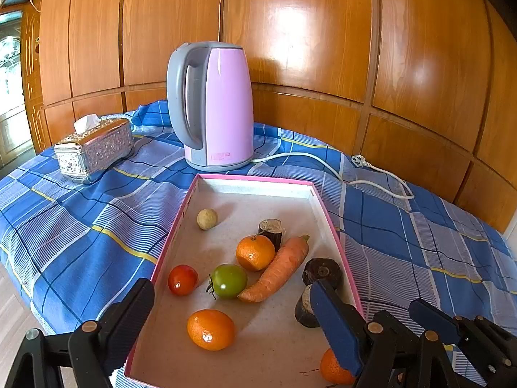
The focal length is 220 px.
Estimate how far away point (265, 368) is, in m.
0.151
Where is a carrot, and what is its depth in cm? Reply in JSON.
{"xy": [290, 256], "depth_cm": 21.7}
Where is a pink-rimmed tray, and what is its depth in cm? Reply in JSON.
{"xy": [272, 361], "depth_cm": 15.7}
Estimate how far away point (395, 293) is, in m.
0.209
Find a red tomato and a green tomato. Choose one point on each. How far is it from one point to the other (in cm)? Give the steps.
Red tomato: at (182, 280), depth ≈ 19.7 cm
Green tomato: at (228, 280), depth ≈ 19.2 cm
Offset in the image plane ≈ 4.3 cm
Depth offset = 19.7 - 19.2 = 0.5 cm
Total distance = sqrt(offset in the image plane^2 + depth offset^2) = sqrt(4.3^2 + 0.5^2) = 4.3 cm
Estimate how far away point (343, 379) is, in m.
0.120
